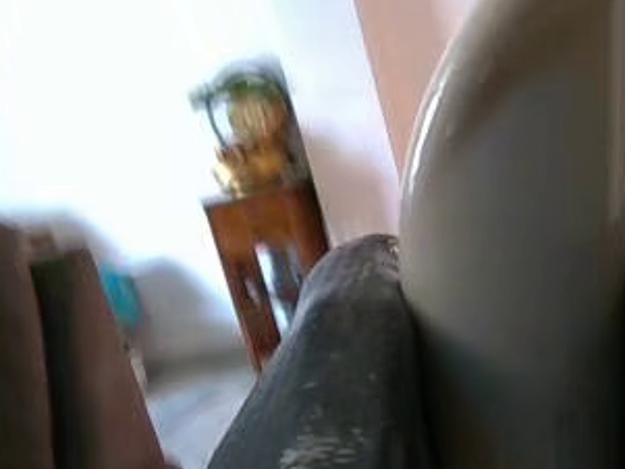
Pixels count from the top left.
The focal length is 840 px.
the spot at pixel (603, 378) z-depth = 72 mm
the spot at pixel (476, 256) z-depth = 71 mm
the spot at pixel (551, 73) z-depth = 62 mm
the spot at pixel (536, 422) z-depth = 76 mm
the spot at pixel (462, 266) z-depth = 71 mm
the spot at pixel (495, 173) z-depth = 67 mm
